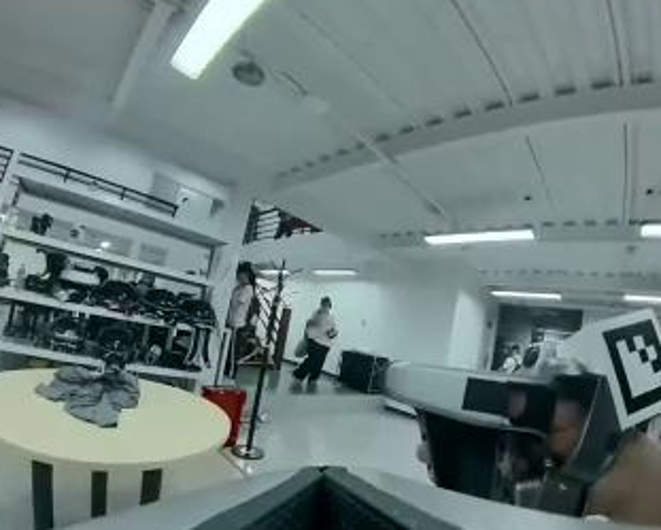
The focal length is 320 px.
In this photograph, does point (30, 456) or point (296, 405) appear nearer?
point (30, 456)

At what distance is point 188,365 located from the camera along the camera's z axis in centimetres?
255.1

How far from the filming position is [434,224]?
4209 millimetres

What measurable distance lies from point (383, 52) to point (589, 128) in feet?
4.975

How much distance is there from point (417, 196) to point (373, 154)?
1013 millimetres

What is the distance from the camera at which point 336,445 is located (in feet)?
10.206

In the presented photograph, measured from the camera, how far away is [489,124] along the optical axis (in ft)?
6.785

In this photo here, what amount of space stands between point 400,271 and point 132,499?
5.221 meters

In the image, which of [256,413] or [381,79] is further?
[256,413]

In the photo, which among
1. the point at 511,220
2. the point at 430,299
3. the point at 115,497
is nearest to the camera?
the point at 115,497

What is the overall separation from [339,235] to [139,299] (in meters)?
2.932

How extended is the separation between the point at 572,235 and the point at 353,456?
3.414m

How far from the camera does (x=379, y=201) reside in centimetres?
392.6

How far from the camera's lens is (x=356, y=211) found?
4.385 meters

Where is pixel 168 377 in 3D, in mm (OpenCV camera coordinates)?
(-1557, 1053, 2728)

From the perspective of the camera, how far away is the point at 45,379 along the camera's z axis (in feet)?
3.281

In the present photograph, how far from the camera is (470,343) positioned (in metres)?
5.419

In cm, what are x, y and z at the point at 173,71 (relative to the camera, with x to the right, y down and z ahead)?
(-119.1, -154.8, 220.9)

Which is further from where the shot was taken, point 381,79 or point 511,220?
point 511,220

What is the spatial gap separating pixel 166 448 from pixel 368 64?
2316 mm

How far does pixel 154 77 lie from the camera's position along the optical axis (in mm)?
2284

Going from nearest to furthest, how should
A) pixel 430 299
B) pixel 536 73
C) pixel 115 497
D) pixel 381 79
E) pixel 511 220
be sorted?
pixel 115 497 < pixel 536 73 < pixel 381 79 < pixel 511 220 < pixel 430 299

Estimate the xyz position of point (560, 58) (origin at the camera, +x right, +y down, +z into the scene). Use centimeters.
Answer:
(129.7, -121.7, 149.8)
